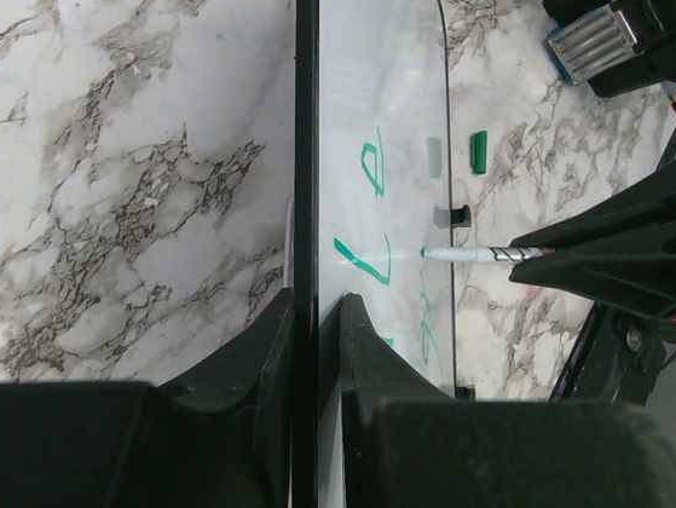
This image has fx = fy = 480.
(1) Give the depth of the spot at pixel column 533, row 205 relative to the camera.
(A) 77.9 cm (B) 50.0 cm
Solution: B
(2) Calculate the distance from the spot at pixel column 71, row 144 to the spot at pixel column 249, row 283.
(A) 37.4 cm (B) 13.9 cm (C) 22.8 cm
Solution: B
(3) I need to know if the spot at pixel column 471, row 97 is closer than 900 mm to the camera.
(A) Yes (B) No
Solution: A
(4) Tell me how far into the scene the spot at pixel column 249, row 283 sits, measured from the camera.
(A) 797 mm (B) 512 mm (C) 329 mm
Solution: C
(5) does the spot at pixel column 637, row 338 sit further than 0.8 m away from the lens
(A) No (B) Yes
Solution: A
